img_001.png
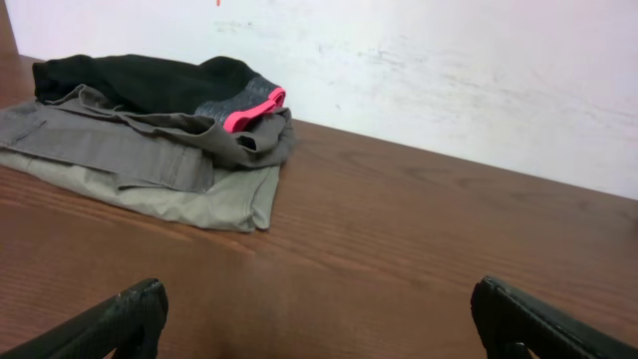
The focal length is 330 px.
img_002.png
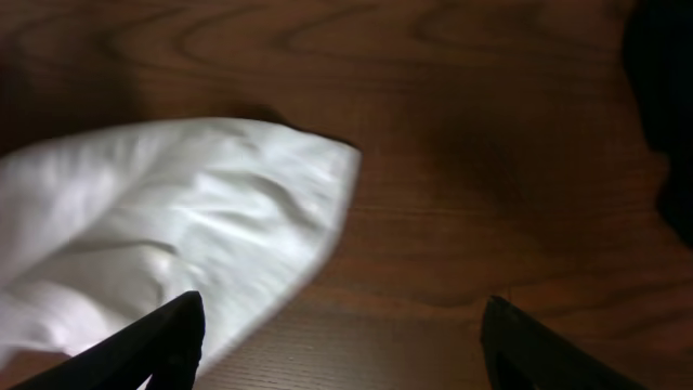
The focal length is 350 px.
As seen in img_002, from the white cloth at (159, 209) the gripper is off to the right.
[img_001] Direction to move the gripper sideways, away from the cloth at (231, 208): right.
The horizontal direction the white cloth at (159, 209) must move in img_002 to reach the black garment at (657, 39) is right.
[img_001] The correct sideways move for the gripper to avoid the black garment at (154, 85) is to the right.
